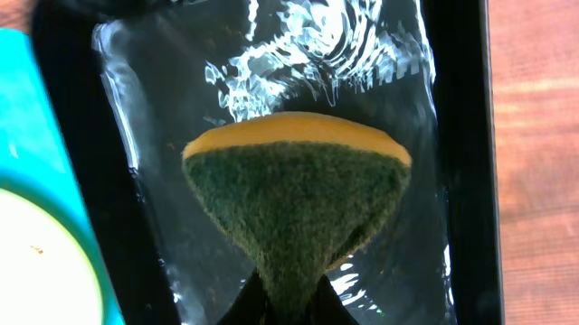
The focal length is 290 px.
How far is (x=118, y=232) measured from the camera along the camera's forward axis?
0.528 feet

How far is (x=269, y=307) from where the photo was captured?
0.062 m

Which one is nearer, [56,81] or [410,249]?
[56,81]

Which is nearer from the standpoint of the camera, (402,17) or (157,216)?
(402,17)

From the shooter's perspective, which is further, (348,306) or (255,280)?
(348,306)

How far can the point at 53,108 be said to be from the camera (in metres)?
0.134

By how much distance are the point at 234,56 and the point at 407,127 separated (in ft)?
0.326

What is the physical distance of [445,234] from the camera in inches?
6.46

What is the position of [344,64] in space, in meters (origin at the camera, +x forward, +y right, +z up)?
(0.151, 0.030, 0.050)

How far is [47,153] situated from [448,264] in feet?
0.822

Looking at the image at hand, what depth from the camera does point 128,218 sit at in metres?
0.168

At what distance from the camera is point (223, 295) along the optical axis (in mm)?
190

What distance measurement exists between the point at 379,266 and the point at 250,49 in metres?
0.144

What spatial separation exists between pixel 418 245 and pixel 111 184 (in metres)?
0.176

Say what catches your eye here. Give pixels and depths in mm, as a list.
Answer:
- glossy black tray (457, 135): 144 mm

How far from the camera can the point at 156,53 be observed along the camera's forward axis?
0.160 metres

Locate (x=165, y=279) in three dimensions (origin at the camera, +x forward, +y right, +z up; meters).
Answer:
(0.189, -0.079, -0.077)

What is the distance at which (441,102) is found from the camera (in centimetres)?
14.7
